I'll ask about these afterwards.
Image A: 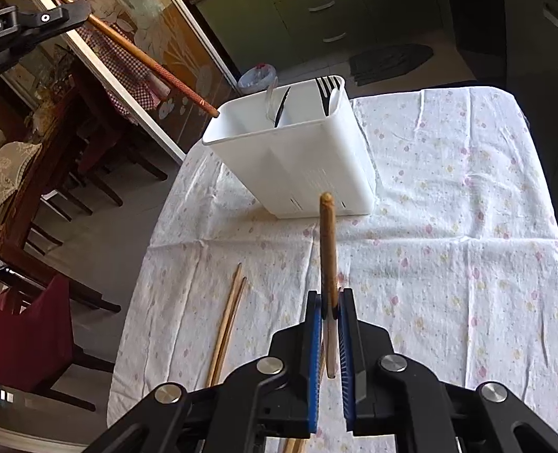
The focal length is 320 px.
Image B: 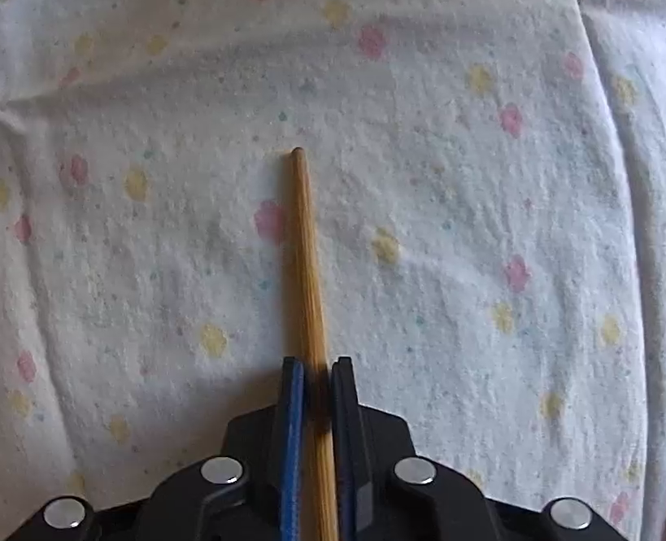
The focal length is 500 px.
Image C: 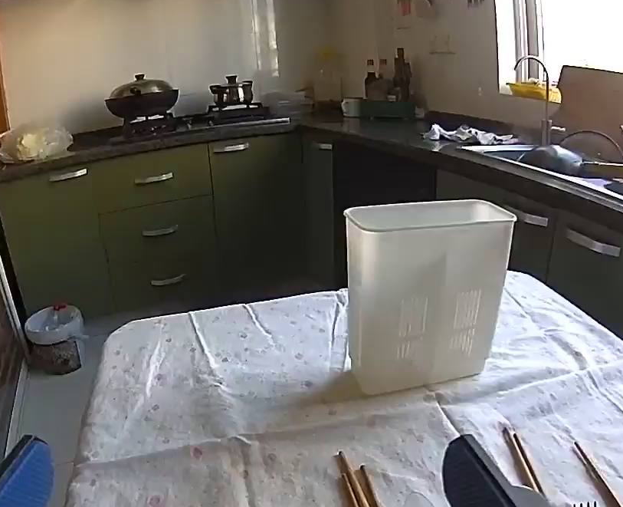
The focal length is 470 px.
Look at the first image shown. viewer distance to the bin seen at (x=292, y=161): 12 inches
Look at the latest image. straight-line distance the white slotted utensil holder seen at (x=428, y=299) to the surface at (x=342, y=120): 68 inches
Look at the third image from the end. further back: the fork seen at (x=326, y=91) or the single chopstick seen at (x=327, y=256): The fork
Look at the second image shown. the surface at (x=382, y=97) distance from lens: 5 inches
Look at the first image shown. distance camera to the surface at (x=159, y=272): 19 inches
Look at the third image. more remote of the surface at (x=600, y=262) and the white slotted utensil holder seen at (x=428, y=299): The surface at (x=600, y=262)
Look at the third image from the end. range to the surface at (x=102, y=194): 96 inches
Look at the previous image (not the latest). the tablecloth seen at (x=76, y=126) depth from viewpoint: 5 inches
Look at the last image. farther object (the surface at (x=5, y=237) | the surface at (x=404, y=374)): The surface at (x=5, y=237)
